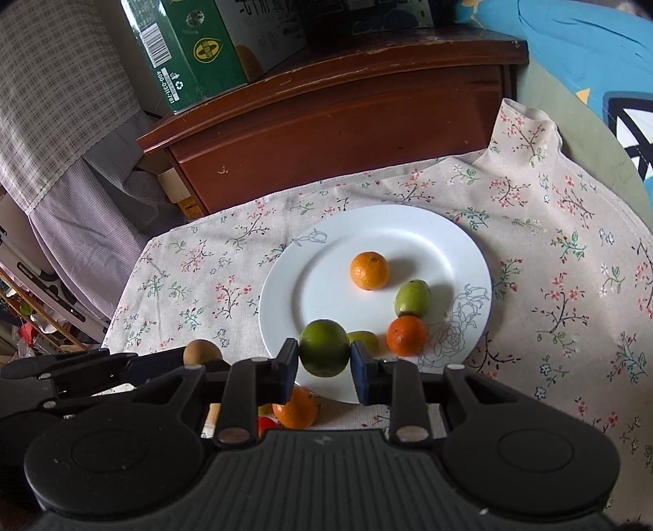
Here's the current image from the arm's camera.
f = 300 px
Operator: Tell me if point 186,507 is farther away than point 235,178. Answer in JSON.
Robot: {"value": false}
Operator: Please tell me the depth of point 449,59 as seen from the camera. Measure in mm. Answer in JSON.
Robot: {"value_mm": 234}
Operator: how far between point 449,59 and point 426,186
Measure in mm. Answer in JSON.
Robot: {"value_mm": 155}
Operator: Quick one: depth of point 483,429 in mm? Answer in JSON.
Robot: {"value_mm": 54}
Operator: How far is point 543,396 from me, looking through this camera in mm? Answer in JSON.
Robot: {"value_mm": 157}
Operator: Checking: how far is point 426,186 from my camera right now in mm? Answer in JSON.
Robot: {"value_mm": 336}
